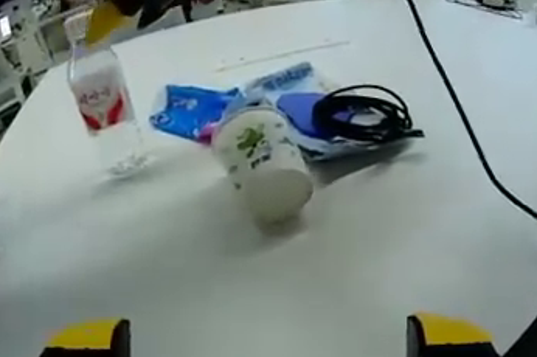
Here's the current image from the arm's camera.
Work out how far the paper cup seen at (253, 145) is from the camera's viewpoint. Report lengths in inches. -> The estimated depth of the paper cup seen at (253, 145) from the camera is 9.9 in.
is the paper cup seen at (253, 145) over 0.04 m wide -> Yes
